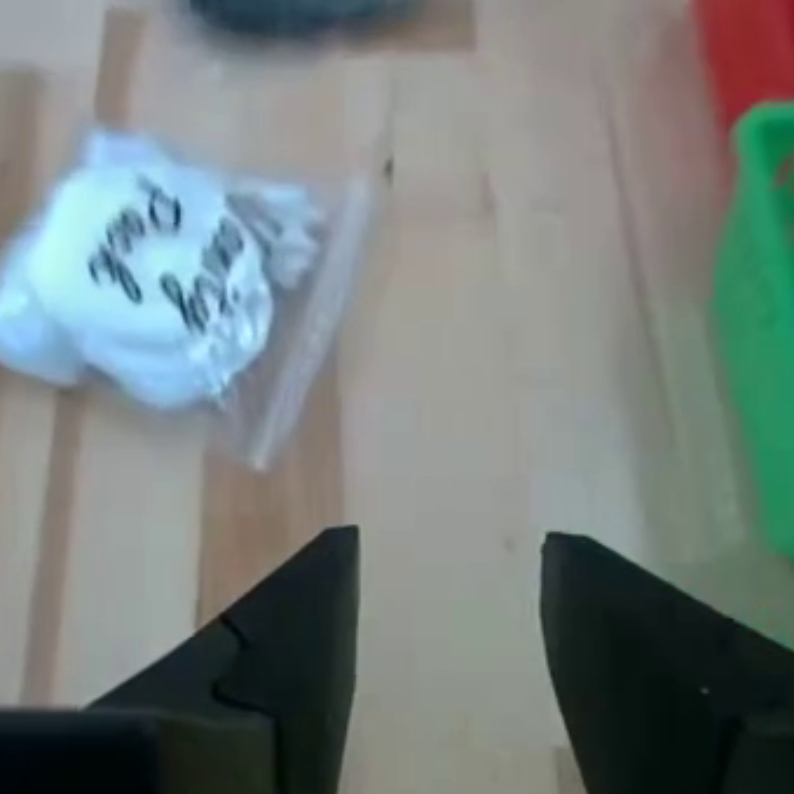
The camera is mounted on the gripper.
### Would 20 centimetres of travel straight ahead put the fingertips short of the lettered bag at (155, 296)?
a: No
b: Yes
a

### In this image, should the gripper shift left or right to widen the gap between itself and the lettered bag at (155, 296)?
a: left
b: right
b

